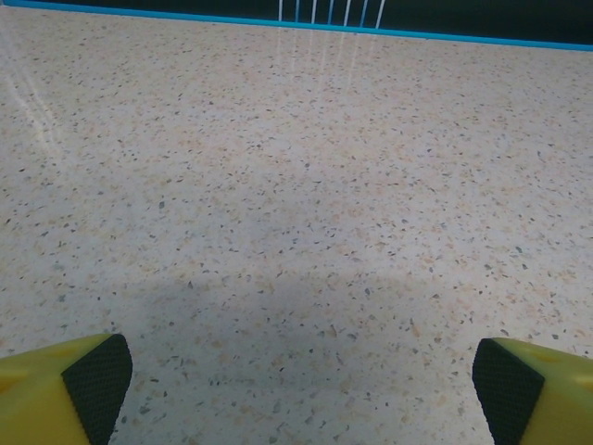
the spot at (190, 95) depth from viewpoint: 284 mm
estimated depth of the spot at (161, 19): 363 mm
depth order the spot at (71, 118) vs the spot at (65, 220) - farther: the spot at (71, 118)
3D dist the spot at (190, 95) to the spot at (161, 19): 142 mm
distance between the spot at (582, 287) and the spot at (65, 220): 290 mm
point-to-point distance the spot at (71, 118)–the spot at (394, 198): 232 mm
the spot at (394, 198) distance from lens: 228 mm
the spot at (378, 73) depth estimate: 326 mm
